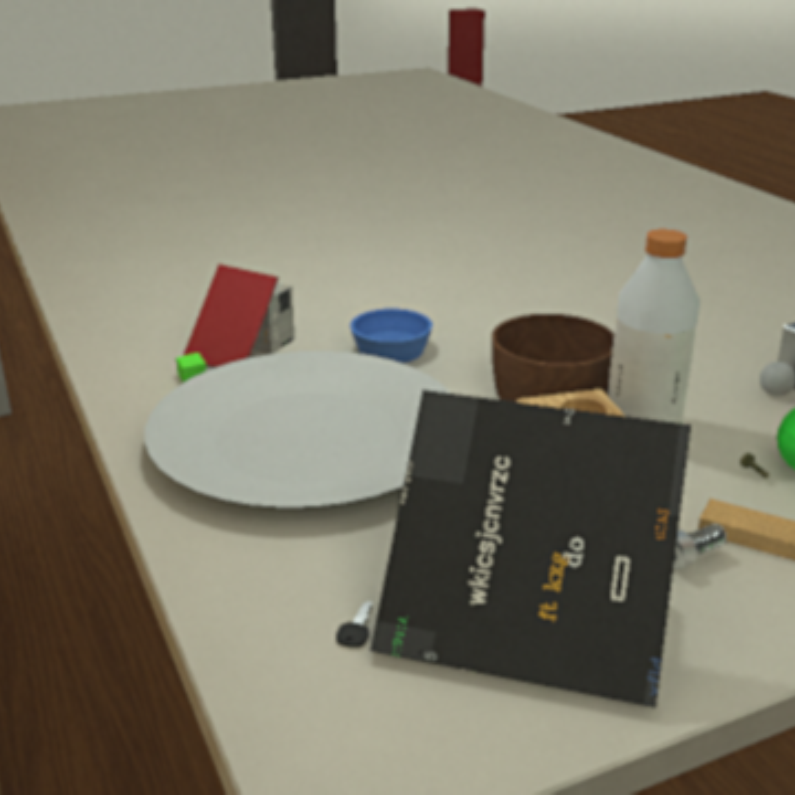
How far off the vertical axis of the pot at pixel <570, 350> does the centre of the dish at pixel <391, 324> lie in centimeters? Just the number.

16.6

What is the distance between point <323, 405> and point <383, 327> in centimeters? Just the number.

15.6

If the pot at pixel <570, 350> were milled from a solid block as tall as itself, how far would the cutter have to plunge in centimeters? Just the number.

4.9

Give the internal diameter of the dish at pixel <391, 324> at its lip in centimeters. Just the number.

7.1

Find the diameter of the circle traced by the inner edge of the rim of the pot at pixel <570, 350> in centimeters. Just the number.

10.2

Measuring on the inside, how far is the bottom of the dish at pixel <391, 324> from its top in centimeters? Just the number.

2.1

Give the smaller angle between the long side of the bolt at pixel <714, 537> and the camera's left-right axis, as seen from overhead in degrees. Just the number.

28

